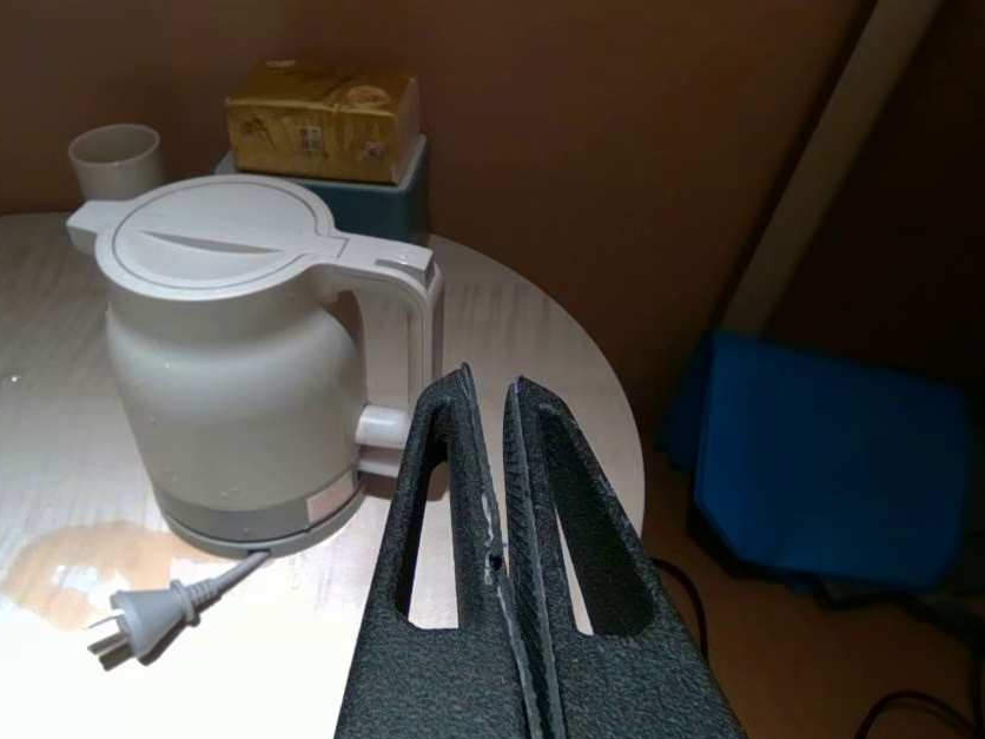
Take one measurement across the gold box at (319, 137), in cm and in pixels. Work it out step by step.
Real size ≈ 8.9 cm
Edge pixels: (316, 177), (327, 65)
Apparent size = sqrt((327 - 316)^2 + (177 - 65)^2) = 113 px
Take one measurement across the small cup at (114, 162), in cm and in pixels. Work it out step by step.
Real size ≈ 6.7 cm
Edge pixels: (73, 167), (160, 157)
Apparent size = sqrt((160 - 73)^2 + (167 - 157)^2) = 88 px
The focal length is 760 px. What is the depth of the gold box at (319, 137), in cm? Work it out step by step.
Depth = focal length * real size / apparent size = 760 * 8.9 / 113 = 59.9 cm
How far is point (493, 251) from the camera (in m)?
0.818
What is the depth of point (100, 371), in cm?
57.6
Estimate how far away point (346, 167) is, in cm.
58.9
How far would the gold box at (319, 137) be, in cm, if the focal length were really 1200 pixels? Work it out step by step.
Depth = focal length * real size / apparent size = 1200 * 8.9 / 113 = 94.5 cm
